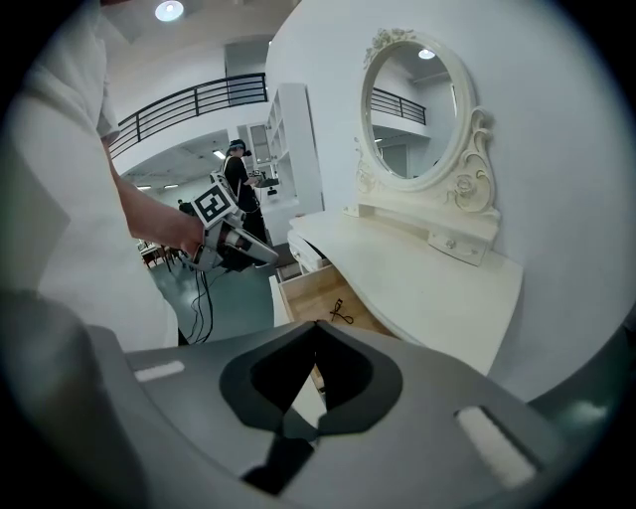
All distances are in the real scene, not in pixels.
Tell me the distance between the spot at pixel (421, 202) and the spot at pixel (298, 326). A rough figure will do.
Estimated: 630 mm.
Tell me the distance between the spot at pixel (194, 335) and the spot at pixel (352, 304). A rough figure will do.
Estimated: 1487 mm.
Tell me the distance between the spot at pixel (230, 322) and the spot at pixel (225, 129). A rough figure will do.
Estimated: 3424 mm.
Estimate how far from the lens the spot at pixel (194, 335) is. A rough figure will do.
1024 mm, roughly.
